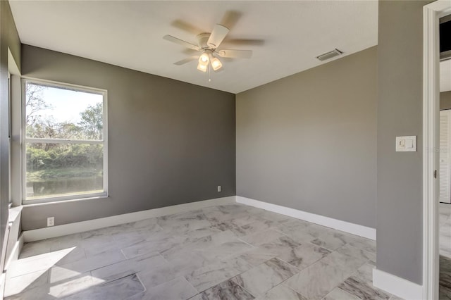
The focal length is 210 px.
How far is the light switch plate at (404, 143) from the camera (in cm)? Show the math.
Edges: (395, 143), (416, 143)
Real span ≈ 17.1 cm
Apparent span = 416 − 395 = 21 px
Distance from the camera = focal length × real span / apparent span = 210 × 17.1 / 21 = 171.0 cm
